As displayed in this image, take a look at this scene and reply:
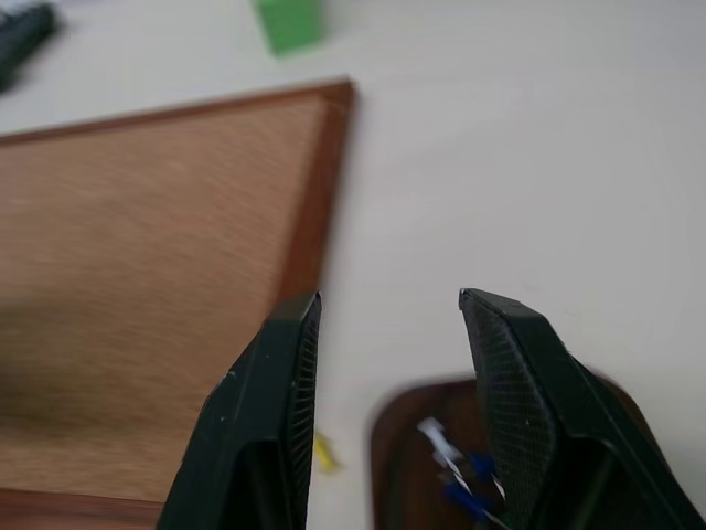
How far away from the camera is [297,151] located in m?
0.26

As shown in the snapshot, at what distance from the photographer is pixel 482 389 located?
9.0 centimetres

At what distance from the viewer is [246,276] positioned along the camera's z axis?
0.20 meters

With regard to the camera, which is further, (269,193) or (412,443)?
(269,193)

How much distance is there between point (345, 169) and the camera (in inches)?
9.99

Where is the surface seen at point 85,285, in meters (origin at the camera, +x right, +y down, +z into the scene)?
(-0.136, 0.010, 0.223)

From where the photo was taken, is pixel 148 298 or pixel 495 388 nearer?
pixel 495 388

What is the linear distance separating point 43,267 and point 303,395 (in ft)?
0.78

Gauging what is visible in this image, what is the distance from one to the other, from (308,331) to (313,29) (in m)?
0.36

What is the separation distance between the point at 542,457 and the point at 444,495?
88 mm

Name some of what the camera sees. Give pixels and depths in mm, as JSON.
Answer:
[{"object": "tray", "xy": [402, 436], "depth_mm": 147}]

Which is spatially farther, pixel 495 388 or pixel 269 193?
pixel 269 193

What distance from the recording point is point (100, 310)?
0.21 m

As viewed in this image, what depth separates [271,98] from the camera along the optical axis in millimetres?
302

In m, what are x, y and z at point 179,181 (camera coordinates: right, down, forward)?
(-0.102, -0.051, 0.263)

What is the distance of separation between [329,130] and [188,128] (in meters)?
0.10

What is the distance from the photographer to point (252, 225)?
0.23 metres

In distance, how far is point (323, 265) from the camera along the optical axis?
0.690 feet
